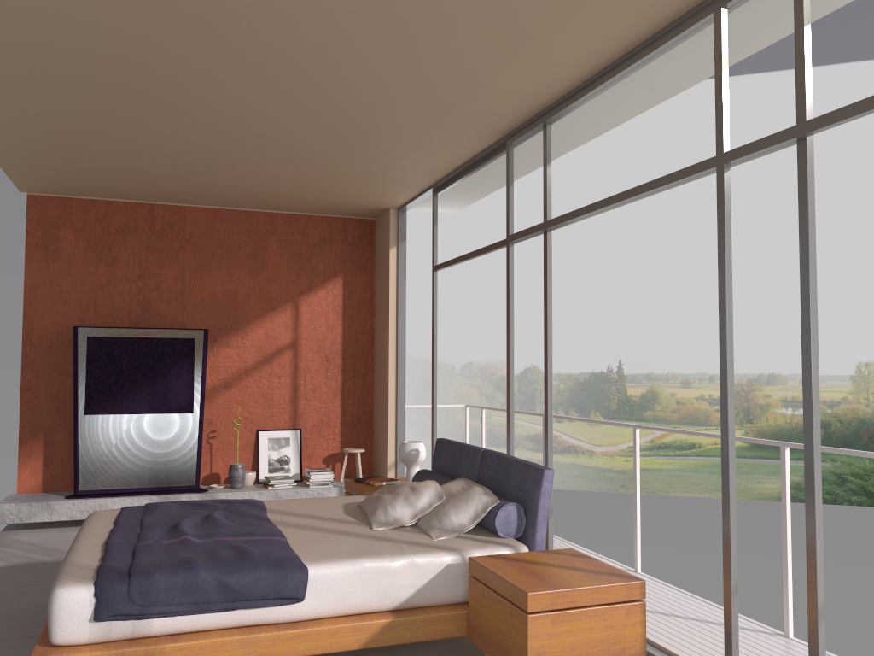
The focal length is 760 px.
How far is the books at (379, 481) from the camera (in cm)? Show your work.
Edges: (353, 480), (400, 480)
Real span ≈ 36.7 cm
Span in pixels = 400 - 353 = 47 px
Distance from the camera = focal length × real span / span in pixels = 760 × 36.7 / 47 = 593.4 cm
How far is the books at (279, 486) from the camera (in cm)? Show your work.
Edges: (264, 486), (294, 484)
Real span ≈ 31.2 cm
Span in pixels = √((294 - 264)² + (486 - 484)²) = 30 px
Distance from the camera = focal length × real span / span in pixels = 760 × 31.2 / 30 = 790.4 cm
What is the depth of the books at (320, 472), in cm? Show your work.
Edges: (304, 471), (333, 473)
Real span ≈ 30.6 cm
Span in pixels = √((333 - 304)² + (473 - 471)²) = 29 px
Distance from the camera = focal length × real span / span in pixels = 760 × 30.6 / 29 = 801.9 cm
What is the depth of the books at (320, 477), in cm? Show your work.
Edges: (305, 478), (333, 476)
Real span ≈ 29.4 cm
Span in pixels = √((333 - 305)² + (478 - 476)²) = 28 px
Distance from the camera = focal length × real span / span in pixels = 760 × 29.4 / 28 = 798.0 cm
